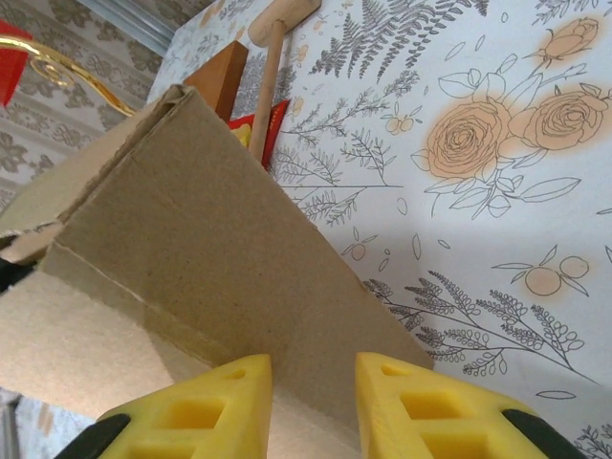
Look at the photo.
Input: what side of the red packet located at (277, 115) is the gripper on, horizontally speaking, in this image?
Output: Right
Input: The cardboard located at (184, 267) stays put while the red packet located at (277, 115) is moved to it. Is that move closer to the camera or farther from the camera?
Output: Closer
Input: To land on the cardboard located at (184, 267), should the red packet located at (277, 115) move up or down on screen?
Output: Down
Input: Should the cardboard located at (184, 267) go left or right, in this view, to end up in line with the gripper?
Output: Right
